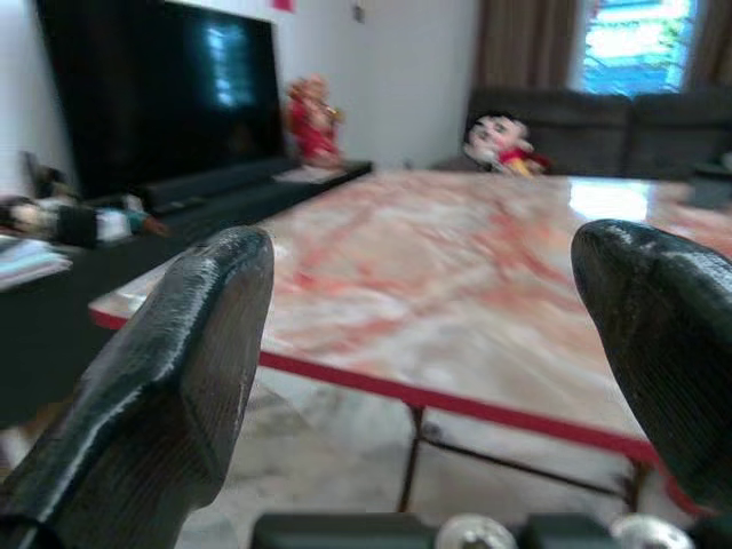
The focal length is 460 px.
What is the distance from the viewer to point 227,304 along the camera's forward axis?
6.8 cm

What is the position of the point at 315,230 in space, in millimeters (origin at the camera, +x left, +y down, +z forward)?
(79, -55, 708)

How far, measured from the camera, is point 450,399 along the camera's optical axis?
330 mm

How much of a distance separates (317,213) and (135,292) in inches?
14.89

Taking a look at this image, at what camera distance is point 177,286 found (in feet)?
0.221

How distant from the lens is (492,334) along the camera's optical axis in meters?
0.401

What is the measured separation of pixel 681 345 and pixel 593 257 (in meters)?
0.028

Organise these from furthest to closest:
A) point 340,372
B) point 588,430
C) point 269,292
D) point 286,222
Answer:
point 286,222
point 340,372
point 588,430
point 269,292

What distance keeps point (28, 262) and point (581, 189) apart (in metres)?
1.139

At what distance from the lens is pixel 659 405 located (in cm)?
7.3

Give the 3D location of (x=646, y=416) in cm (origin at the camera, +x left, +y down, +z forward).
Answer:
(-4.7, 2.5, 7.7)

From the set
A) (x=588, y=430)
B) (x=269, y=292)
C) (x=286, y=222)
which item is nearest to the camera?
(x=269, y=292)

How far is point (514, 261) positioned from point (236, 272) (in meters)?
0.524

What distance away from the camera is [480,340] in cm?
39.4

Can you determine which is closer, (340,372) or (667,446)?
(667,446)

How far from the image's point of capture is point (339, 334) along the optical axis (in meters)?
0.410

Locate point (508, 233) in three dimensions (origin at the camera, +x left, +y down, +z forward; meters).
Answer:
(-0.202, -0.046, 0.661)

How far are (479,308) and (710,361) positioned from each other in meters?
0.395

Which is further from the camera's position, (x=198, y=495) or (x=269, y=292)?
(x=269, y=292)

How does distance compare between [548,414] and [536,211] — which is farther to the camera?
[536,211]

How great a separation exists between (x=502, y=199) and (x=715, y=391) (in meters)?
0.843

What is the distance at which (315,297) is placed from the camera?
0.478 m

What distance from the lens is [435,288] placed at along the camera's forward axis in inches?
19.37
